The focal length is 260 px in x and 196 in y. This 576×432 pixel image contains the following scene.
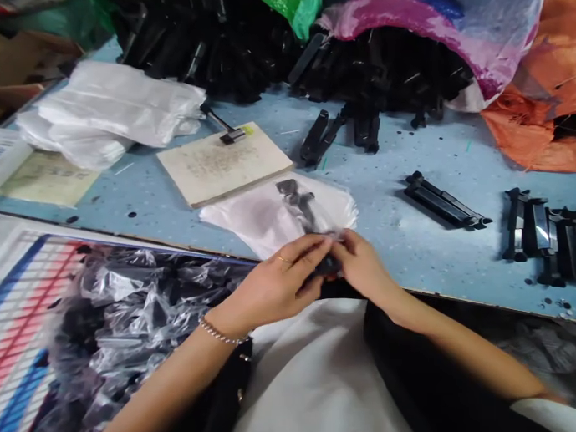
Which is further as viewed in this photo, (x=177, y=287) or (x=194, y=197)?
(x=177, y=287)

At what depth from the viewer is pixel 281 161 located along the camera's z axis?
1.538 ft

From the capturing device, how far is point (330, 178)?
1.561 feet

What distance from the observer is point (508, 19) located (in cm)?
32.7

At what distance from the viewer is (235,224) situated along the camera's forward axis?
0.466 m

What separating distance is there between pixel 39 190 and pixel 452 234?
73.8cm

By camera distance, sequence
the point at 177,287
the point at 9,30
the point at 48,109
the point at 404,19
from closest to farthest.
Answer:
the point at 404,19 < the point at 48,109 < the point at 177,287 < the point at 9,30

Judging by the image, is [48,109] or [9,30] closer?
[48,109]

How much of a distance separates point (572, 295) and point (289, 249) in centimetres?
47.5

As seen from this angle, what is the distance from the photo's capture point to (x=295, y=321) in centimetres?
48.1

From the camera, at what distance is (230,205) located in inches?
18.47

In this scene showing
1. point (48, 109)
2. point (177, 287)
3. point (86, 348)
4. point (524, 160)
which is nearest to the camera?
point (524, 160)

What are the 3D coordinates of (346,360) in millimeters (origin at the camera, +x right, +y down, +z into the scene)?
(76, 230, 355)

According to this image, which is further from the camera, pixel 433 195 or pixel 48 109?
pixel 48 109

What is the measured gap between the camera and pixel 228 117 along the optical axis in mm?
540

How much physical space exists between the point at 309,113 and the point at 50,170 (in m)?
0.498

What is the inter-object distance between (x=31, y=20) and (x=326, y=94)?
1359mm

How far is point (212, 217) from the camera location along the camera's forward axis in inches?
18.40

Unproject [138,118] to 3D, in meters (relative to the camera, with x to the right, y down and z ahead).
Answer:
(-0.251, -0.221, 0.471)

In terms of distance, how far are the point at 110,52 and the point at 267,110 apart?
44.2 centimetres

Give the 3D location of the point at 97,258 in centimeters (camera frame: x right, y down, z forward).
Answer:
(-54.1, 14.8, 90.9)

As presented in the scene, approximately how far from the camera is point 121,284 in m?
0.789

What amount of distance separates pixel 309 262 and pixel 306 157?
0.258m
